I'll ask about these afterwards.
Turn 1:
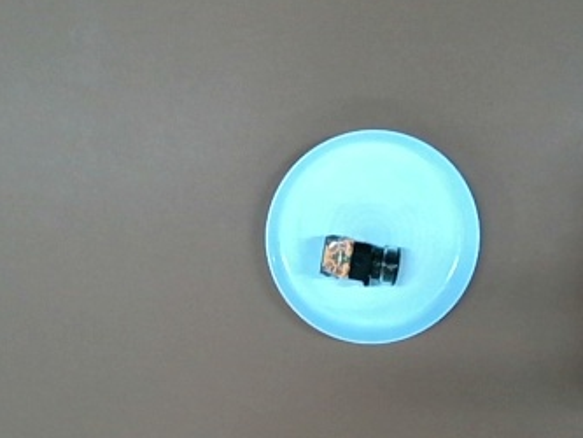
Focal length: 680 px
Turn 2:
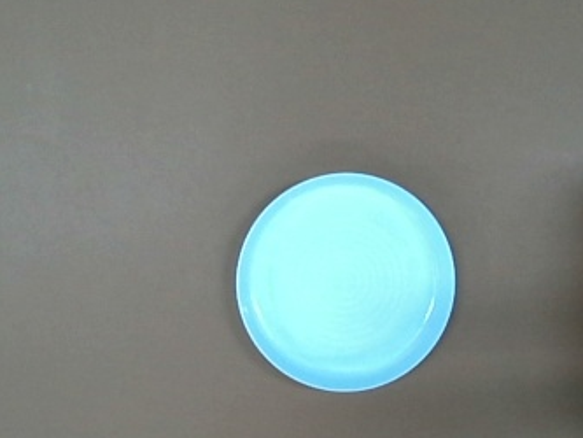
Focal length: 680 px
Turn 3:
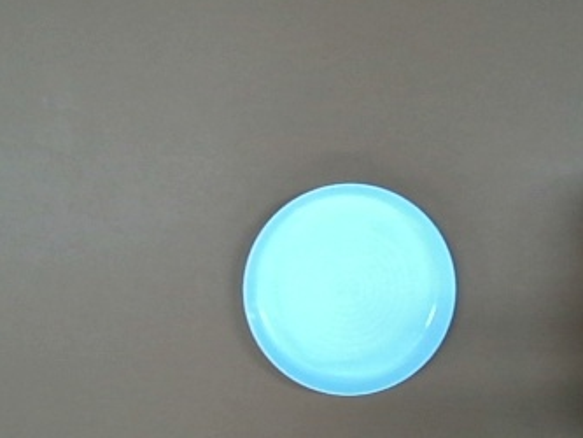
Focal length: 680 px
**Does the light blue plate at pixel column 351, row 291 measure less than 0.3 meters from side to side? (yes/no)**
yes

